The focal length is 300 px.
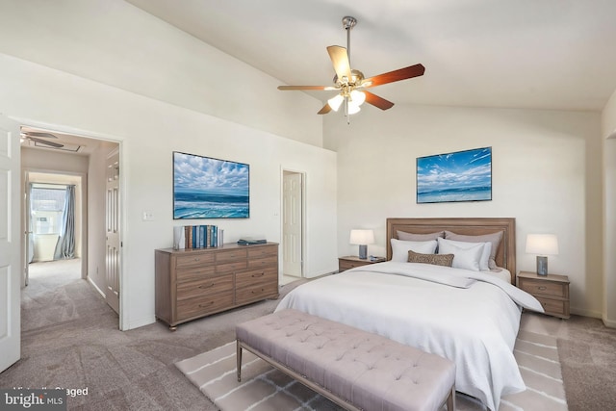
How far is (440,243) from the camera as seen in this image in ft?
13.1

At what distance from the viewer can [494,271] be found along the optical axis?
141 inches

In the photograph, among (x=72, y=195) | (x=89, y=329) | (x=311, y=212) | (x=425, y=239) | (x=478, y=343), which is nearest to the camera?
(x=478, y=343)

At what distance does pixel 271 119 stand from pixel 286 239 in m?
2.33

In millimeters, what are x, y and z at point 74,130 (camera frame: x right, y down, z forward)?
(-2295, -738, 2924)

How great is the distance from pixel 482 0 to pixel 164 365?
3.63m

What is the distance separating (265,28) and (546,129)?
372cm

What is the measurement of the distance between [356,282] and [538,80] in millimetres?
2662

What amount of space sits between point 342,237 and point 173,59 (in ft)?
13.5

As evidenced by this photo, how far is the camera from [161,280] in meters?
3.38

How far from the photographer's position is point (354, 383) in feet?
4.91

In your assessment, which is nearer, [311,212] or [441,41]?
[441,41]

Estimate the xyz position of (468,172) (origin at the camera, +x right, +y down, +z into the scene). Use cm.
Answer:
(235, -48, 437)

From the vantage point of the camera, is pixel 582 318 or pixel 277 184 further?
pixel 277 184

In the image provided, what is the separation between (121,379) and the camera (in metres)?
2.27

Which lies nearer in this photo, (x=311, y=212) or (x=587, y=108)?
(x=587, y=108)

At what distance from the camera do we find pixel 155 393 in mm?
2098

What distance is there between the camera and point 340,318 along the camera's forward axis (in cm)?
242

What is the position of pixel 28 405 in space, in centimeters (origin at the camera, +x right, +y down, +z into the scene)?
(-180, 129, 192)

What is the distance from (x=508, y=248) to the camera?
13.0 ft

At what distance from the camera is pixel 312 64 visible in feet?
13.6

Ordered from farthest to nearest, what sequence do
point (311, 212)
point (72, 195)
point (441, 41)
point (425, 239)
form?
point (72, 195), point (311, 212), point (425, 239), point (441, 41)

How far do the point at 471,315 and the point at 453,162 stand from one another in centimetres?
302
